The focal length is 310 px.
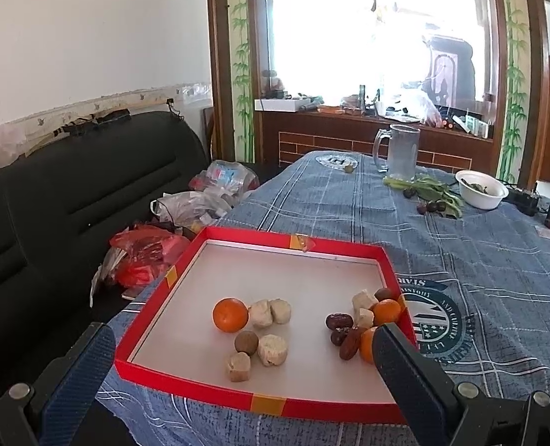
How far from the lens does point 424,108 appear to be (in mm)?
1237

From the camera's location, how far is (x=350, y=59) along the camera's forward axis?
1.400 meters

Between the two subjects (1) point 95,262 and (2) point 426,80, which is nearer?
(1) point 95,262

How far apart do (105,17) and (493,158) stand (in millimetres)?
1894

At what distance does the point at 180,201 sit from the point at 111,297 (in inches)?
16.29

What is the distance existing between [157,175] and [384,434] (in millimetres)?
1225

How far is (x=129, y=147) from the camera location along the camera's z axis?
3.633ft

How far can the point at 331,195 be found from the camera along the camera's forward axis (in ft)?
2.184

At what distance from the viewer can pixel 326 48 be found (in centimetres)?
143.3

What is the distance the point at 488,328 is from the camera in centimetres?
29.3

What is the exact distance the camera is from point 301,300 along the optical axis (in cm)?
34.3

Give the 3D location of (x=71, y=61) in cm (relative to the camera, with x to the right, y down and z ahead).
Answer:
(-81.9, -69.1, 94.4)

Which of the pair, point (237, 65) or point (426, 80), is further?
point (237, 65)

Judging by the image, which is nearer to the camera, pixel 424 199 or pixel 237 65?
pixel 424 199

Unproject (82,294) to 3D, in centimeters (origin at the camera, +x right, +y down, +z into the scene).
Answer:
(-57.9, 21.6, 78.5)

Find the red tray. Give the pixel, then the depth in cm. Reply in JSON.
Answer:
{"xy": [247, 399], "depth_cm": 20.0}

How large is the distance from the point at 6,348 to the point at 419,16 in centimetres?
206.5

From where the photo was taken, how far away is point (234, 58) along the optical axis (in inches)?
62.11

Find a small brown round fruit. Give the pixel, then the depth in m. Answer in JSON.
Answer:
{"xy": [246, 341], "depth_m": 0.257}
